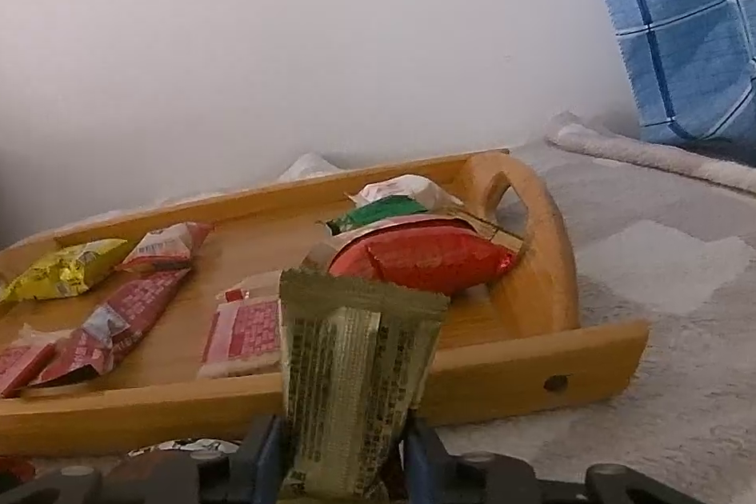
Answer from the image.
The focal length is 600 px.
To slide the yellow packet at (69, 270) away from the red pouch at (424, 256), which way do I push it, left or right, from the camera's view? Answer in JSON.
Answer:
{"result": "left"}
If this photo were flipped left-to-right, would the gold packet at (358, 342) appear to the left or right of the yellow packet at (69, 270)? Answer in JSON.
Answer:
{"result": "left"}
By the rule that equal-sized things look smaller with distance, which of two equal-sized objects at these positions would seem smallest, the yellow packet at (69, 270) or the gold packet at (358, 342)? Answer in JSON.
Answer:
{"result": "the yellow packet"}
If the yellow packet at (69, 270) were picked up and set down right beside the gold packet at (358, 342), would it have moved mostly away from the camera or toward the camera? Answer in JSON.
Answer:
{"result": "toward the camera"}
